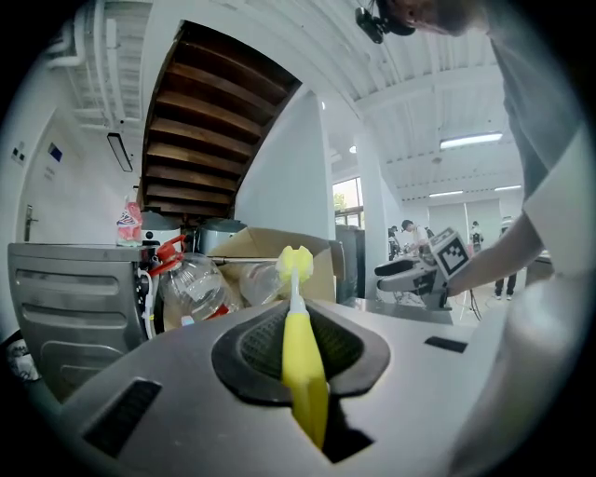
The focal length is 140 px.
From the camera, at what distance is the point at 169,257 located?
0.351 m

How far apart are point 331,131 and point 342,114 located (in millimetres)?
650

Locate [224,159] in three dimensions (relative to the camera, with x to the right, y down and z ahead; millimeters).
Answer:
(-873, -901, 1491)

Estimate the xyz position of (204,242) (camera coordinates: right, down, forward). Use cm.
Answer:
(-83.1, 8.5, 113.4)

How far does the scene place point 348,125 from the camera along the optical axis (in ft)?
4.887

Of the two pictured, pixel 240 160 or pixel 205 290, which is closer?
pixel 205 290

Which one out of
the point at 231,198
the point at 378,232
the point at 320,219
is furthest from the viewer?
the point at 231,198

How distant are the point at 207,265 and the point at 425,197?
249.17 inches

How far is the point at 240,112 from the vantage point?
113.1cm

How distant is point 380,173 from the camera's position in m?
1.518

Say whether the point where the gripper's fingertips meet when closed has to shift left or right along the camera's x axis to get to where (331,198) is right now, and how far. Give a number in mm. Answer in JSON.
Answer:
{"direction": "right", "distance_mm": 253}

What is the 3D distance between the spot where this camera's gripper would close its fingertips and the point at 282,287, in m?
0.289

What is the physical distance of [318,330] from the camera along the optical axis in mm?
86

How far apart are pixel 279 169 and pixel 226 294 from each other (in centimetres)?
129.5

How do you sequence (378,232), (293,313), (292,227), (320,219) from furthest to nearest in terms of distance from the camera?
(378,232) → (292,227) → (320,219) → (293,313)

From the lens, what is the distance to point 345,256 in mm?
1266

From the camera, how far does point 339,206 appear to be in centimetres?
449.5

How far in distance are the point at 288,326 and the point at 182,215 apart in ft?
7.381

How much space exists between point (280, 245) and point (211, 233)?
78.1 centimetres

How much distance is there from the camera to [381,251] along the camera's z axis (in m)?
1.443

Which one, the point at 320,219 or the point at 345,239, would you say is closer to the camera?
the point at 320,219

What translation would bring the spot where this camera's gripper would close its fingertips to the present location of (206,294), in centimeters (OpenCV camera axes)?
(-32.7, 16.5, 31.3)

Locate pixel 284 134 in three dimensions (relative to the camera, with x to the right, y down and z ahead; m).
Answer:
(-0.133, -1.112, 1.383)

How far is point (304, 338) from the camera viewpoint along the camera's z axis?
0.076m

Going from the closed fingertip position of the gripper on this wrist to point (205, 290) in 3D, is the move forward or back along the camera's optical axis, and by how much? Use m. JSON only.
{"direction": "forward", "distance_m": 0.319}

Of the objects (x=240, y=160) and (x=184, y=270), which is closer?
(x=184, y=270)

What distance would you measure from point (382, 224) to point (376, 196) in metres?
0.342
